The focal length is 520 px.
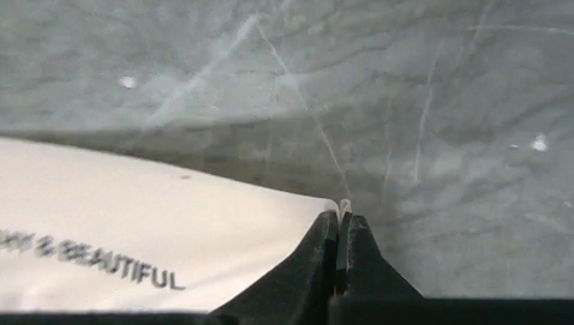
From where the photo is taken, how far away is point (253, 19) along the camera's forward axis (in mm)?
158

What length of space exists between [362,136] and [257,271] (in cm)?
6.6

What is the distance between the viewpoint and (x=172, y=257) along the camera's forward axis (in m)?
0.20

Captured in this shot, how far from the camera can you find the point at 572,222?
0.17 metres

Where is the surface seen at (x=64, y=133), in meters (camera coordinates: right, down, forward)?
(-0.072, -0.010, 0.183)

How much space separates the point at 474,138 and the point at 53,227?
0.499 ft

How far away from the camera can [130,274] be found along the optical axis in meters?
0.20

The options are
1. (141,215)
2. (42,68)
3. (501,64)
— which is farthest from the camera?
(141,215)

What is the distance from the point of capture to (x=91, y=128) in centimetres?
18.1

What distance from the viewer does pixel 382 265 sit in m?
0.10

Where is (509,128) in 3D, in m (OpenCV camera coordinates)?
(0.073, -0.011, 0.162)

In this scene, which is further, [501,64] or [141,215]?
[141,215]

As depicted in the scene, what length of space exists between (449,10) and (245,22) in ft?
0.20

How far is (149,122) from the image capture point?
0.18 m

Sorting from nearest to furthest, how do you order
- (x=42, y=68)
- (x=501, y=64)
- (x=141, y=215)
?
(x=501, y=64) → (x=42, y=68) → (x=141, y=215)

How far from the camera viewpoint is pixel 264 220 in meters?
0.19

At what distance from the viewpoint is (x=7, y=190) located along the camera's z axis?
19.6 centimetres

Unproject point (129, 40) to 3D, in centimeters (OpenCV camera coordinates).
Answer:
(-4.7, -3.7, 16.6)

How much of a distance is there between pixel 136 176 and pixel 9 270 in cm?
6.6

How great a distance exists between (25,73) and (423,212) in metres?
0.14

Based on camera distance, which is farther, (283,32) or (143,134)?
(143,134)

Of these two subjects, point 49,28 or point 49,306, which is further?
point 49,306

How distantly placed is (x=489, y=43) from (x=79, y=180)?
14.4 cm
